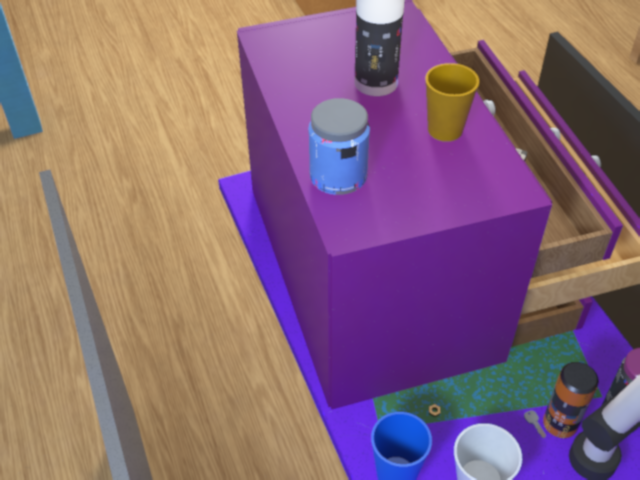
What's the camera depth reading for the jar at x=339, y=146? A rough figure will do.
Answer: approx. 100 cm
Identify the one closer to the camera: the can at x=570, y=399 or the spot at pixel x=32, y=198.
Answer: the can at x=570, y=399
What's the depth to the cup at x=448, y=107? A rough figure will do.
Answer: approx. 108 cm
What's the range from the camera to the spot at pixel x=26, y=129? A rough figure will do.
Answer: approx. 275 cm
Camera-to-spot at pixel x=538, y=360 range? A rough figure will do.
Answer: approx. 132 cm
